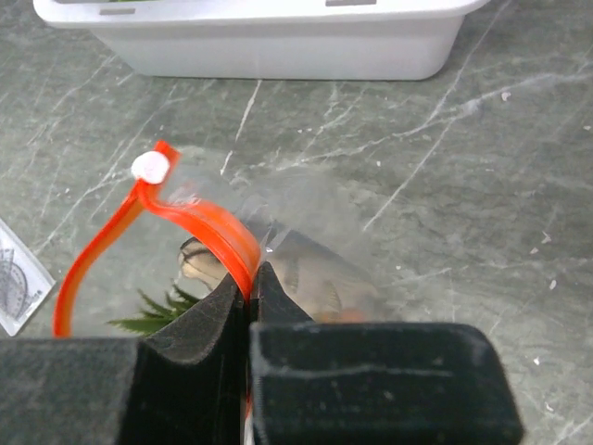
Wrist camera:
(1) Can you estimate how far pixel (x=68, y=95) is from pixel (x=94, y=47) (cm)? Digits only.
Solution: 7.7
(2) Please report the distance between the lens and pixel (x=19, y=204). Use cm. Digits only.
Solution: 49.3
(3) What depth does the camera see pixel (x=145, y=387) at (cm)? Digits only.
Solution: 3.7
(4) Pixel (x=20, y=151) and pixel (x=336, y=168): which is further from the camera?
Solution: pixel (x=20, y=151)
(5) Camera distance of pixel (x=94, y=47) (cm)? Digits only.
Solution: 53.8
